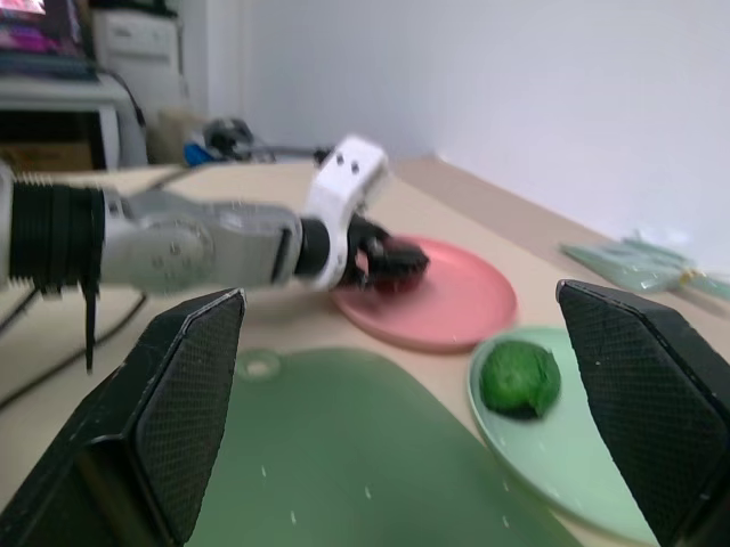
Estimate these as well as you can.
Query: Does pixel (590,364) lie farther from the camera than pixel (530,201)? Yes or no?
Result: No.
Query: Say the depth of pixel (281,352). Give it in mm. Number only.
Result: 359
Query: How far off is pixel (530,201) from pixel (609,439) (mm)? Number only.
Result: 751
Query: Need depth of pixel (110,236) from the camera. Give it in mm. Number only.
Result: 244
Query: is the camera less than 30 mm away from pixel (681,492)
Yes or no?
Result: No.
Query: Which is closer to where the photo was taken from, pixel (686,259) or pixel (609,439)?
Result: pixel (609,439)
